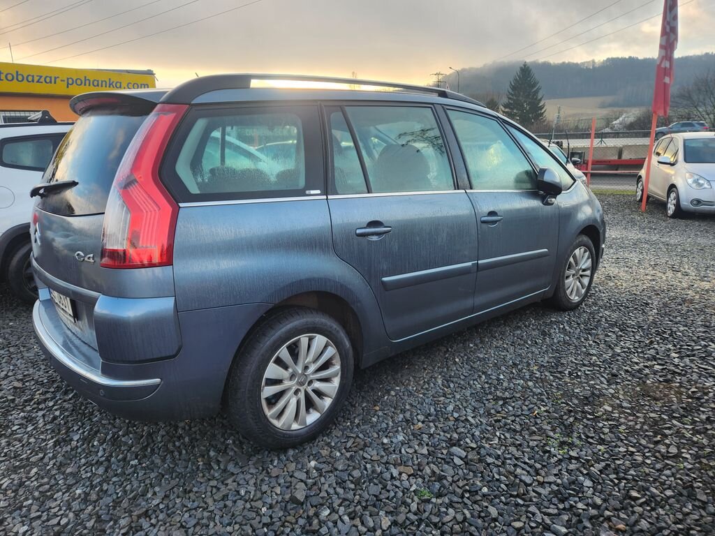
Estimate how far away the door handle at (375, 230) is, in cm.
232.8
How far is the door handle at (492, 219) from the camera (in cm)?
294.8
